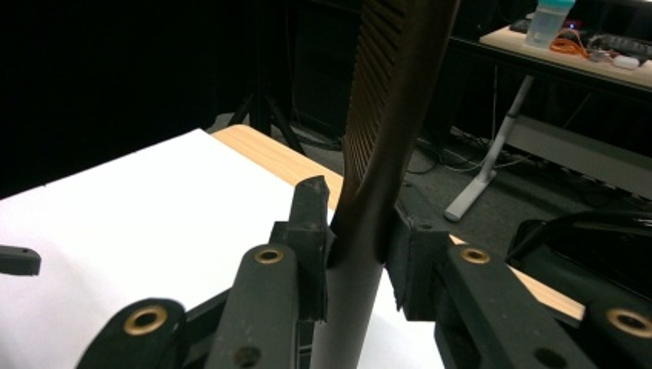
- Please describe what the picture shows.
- A black gripper holds a dark comb upright above a table with a white surface, while another desk with assorted items stands in the background.
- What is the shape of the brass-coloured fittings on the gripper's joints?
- The brass-coloured fittings are ring-shaped.
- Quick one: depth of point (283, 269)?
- Roughly 0.067 metres.
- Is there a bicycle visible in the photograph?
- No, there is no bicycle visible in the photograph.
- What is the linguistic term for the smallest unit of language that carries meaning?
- A morpheme.
